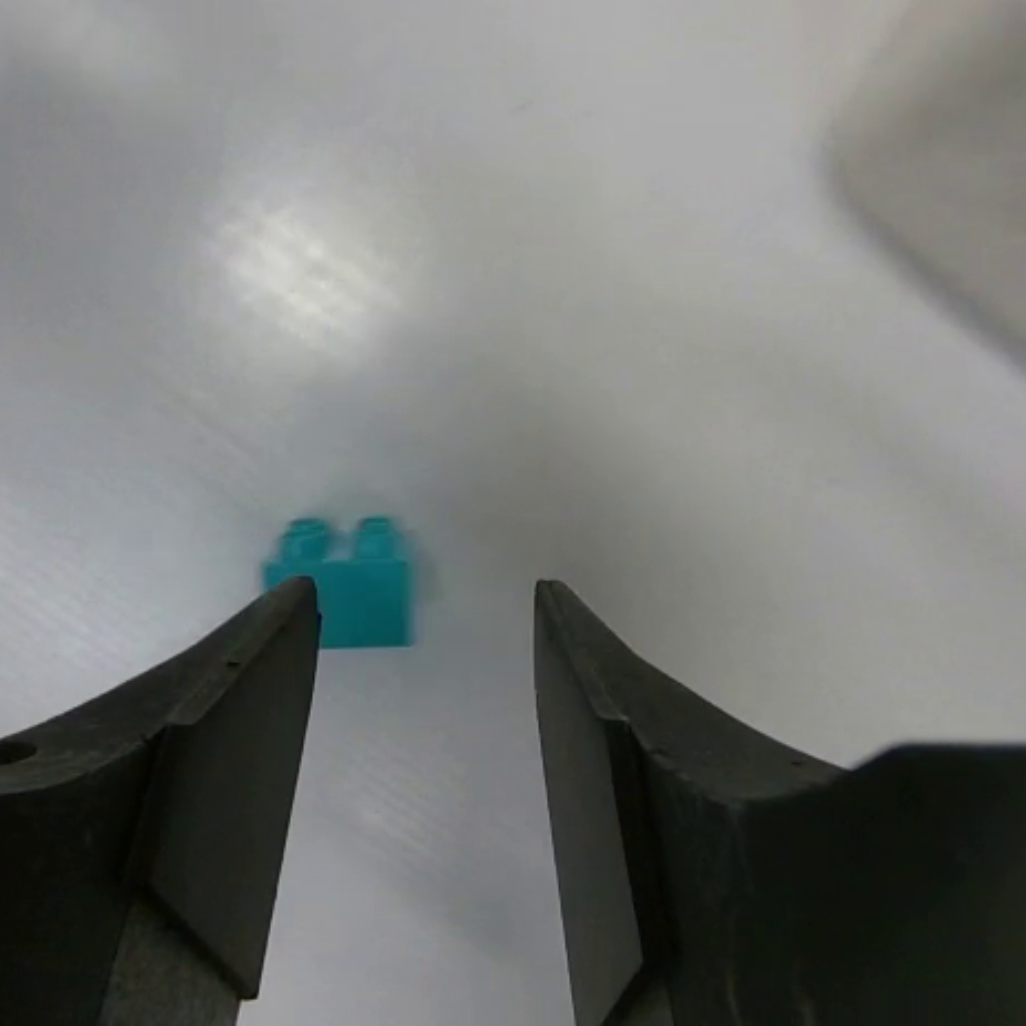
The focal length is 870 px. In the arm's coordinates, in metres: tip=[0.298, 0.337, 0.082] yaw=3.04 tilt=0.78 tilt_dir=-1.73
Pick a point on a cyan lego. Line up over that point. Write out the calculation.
Cyan lego: at (364, 581)
Where the gripper would land: (420, 541)
Offset right in the picture ≈ -0.011 m
Offset up in the picture ≈ -0.002 m
Picture right, in the arm's axes = (cos(yaw), sin(yaw)) = (cos(3.04), sin(3.04)) = (-0.995, 0.101)
Picture up, in the arm's axes = (-sin(yaw), cos(yaw)) = (-0.101, -0.995)
Move = offset right · picture right + offset up · picture up = -0.011 · (-0.995, 0.101) + (-0.002) · (-0.101, -0.995) = (0.011, 0.001) m
Goal = tip + move = (0.298, 0.337) + (0.011, 0.001) = (0.309, 0.338) m
Distance to move = √(0.011² + 0.001²) = 0.011 m
Lined up to begin with (within 0.02 m)? 0.011 < 0.02, so yes
